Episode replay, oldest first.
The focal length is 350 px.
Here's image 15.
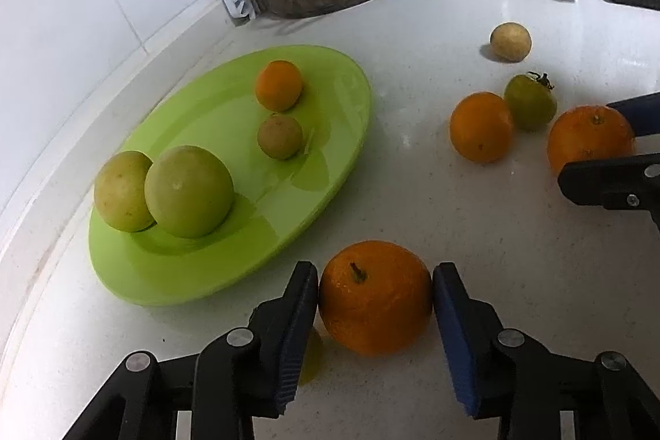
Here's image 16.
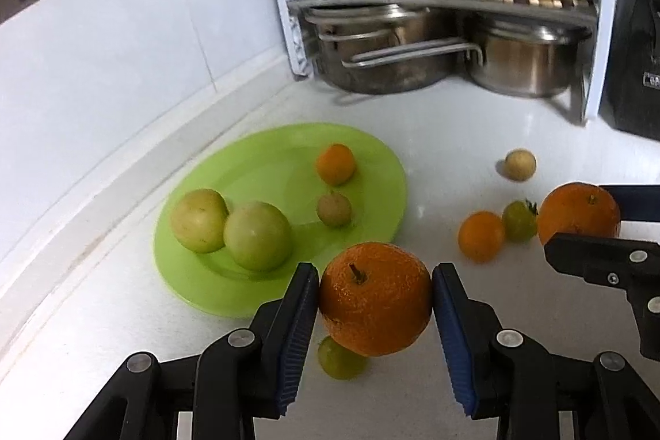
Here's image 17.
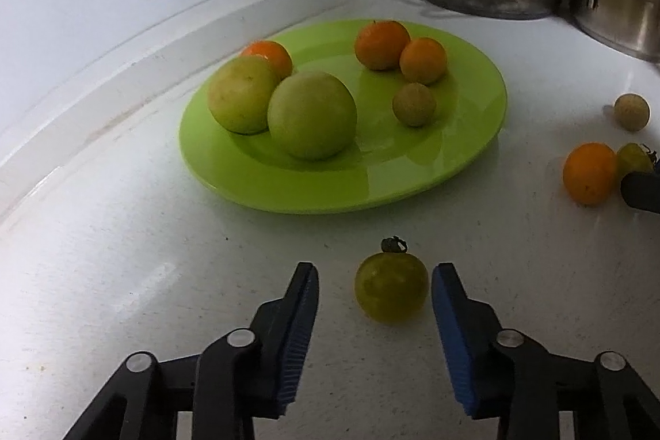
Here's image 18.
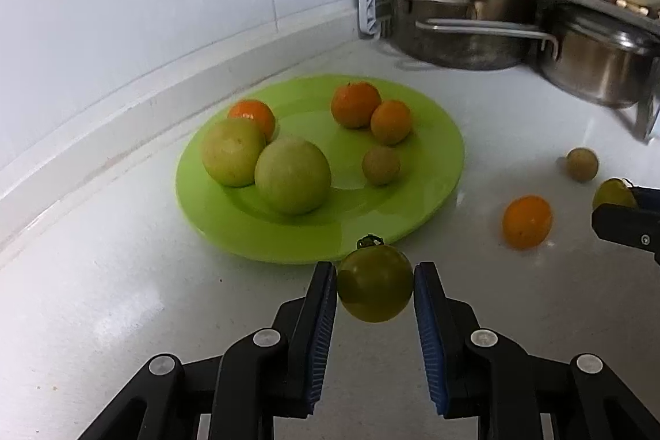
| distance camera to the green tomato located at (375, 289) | 11 cm |
